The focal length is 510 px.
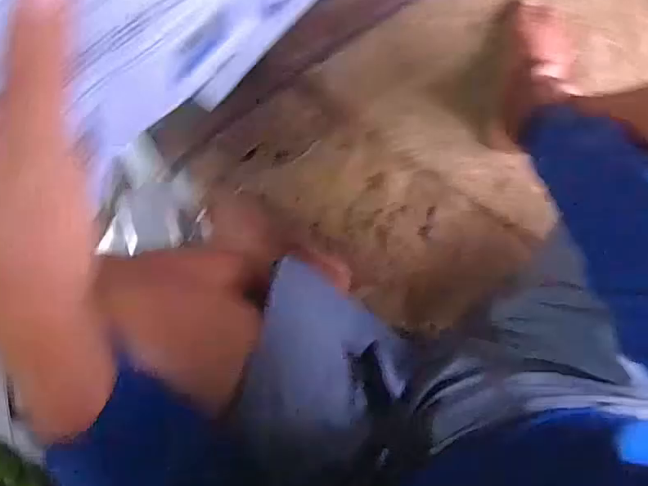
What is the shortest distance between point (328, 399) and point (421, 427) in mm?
79

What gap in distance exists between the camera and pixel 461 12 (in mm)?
663

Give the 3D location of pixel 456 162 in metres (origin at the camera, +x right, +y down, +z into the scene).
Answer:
(0.193, -0.120, 0.718)

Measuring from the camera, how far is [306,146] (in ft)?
2.24

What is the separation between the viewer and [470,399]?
38.9 centimetres

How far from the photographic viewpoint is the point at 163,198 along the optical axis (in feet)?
2.13

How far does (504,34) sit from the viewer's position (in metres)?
0.67

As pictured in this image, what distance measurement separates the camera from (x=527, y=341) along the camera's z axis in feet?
1.38

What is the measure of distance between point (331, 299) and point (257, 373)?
136 mm

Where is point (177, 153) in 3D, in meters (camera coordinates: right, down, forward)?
(-0.150, -0.085, 0.482)

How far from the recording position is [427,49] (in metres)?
0.67

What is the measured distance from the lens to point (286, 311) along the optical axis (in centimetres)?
39.1

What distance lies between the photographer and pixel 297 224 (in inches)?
27.94

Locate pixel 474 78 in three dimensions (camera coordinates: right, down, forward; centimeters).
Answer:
(21.1, -24.3, 68.8)
